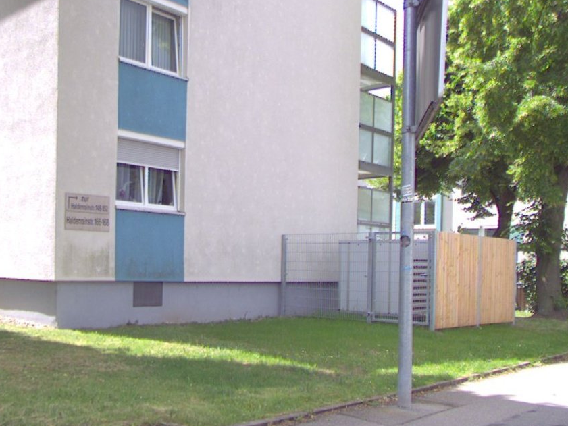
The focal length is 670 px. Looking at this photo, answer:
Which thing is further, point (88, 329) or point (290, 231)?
point (290, 231)

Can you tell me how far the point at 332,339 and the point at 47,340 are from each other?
178 inches

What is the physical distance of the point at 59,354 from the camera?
8.34 meters

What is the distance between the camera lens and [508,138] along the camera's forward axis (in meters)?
16.8

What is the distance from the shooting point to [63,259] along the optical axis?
36.4 feet

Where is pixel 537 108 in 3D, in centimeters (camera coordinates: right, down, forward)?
(564, -222, 1650)

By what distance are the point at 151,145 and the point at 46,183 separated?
2471 millimetres

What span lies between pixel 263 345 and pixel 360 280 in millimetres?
6033

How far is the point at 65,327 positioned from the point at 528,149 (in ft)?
39.1

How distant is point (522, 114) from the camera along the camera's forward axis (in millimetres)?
16570

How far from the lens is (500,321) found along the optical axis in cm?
1604

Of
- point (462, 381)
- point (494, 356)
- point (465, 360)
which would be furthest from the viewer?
point (494, 356)

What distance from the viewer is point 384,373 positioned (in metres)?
8.24

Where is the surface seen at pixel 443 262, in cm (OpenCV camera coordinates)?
(309, 97, 1387)

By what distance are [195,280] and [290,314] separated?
3.04 meters

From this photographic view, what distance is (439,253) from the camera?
13695 millimetres

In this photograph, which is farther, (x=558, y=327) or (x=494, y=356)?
(x=558, y=327)

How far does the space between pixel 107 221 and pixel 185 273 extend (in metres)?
2.21

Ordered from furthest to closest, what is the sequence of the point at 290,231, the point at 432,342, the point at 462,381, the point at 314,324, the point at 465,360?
the point at 290,231, the point at 314,324, the point at 432,342, the point at 465,360, the point at 462,381

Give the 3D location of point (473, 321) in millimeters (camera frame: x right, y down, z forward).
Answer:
(3937, 2244, 14861)

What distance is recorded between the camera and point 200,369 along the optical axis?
7.90 m

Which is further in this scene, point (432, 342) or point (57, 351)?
point (432, 342)

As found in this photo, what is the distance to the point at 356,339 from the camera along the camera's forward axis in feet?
36.8
